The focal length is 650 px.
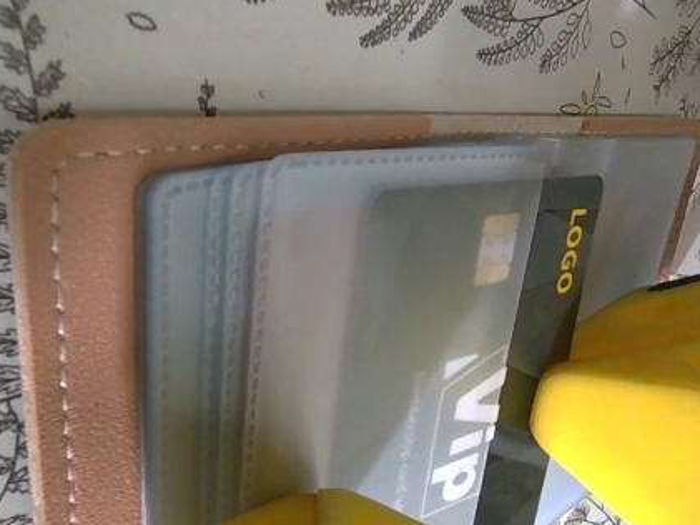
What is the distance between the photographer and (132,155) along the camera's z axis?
0.065m

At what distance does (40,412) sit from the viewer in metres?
0.066

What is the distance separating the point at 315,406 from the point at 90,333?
0.034 m

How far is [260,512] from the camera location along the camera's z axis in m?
0.082

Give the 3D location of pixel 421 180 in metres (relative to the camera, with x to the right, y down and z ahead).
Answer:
(0.010, -0.011, 0.091)

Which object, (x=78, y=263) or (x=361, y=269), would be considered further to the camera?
(x=361, y=269)

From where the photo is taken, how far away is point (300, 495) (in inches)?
3.45

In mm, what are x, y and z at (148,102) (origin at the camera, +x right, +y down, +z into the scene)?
(-22, -17, 69)

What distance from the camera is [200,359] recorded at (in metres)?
0.075

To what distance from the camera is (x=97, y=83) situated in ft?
0.213

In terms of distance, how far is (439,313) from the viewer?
0.100 meters

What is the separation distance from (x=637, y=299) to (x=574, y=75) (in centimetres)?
5.2

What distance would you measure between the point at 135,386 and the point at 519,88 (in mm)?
82

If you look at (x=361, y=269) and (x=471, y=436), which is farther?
(x=471, y=436)

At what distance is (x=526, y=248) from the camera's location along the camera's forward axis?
111 millimetres

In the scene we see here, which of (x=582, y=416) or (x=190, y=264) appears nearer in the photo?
(x=190, y=264)

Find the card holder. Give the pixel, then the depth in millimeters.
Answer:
(85, 389), 69 millimeters

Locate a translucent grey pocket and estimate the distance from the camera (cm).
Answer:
(316, 319), 8.5 cm

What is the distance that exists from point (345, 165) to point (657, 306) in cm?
8.8
